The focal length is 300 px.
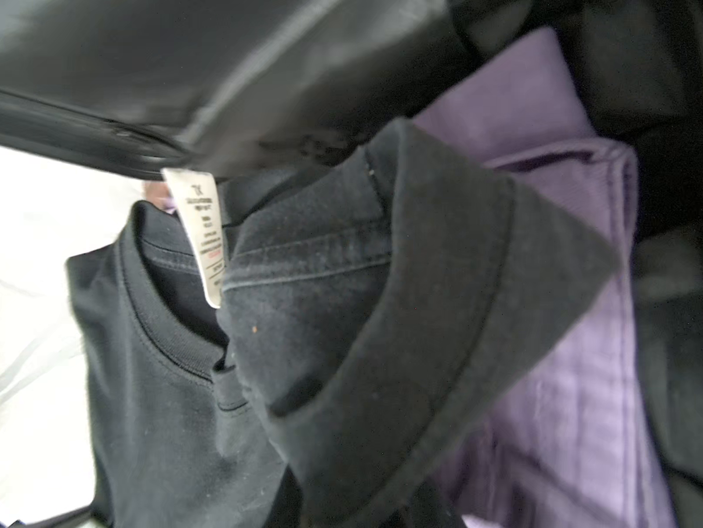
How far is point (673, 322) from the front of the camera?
0.10m

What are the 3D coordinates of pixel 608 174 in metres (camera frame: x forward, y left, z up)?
(0.105, -0.084, 0.028)

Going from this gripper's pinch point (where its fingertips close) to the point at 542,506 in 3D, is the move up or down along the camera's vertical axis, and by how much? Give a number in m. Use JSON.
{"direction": "down", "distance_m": 0.047}

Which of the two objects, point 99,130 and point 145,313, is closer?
point 145,313

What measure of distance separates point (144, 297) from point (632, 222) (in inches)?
8.34

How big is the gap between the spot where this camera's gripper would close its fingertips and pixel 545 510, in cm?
11.0

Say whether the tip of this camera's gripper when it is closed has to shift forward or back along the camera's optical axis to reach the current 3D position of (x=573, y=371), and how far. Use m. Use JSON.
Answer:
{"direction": "forward", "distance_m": 0.026}

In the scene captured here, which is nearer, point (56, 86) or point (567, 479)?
point (567, 479)

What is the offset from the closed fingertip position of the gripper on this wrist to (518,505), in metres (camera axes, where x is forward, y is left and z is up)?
(0.050, -0.085, -0.054)

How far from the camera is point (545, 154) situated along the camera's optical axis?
11.8 centimetres

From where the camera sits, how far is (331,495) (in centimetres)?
6.4

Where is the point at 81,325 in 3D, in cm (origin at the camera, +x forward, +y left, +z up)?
(16.5, 16.1, -3.4)

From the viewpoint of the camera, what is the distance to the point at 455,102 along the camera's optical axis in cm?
15.5

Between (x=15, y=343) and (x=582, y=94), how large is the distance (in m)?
0.80

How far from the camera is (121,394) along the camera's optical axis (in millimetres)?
156

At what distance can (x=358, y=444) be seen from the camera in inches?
2.60

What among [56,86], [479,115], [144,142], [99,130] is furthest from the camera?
[144,142]

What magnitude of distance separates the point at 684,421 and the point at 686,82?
0.10m

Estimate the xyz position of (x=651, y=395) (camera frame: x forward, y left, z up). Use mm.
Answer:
(113, -106, -44)

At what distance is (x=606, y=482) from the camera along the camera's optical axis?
0.381ft

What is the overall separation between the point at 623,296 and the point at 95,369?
0.820ft

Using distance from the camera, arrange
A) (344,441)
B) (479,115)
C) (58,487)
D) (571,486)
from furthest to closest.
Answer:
(58,487)
(479,115)
(571,486)
(344,441)

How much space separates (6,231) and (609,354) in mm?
793

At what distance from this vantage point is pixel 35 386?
19.65 inches

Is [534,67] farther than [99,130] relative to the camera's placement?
No

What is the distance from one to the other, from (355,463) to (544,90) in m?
0.15

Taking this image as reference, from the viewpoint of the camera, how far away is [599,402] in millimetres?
115
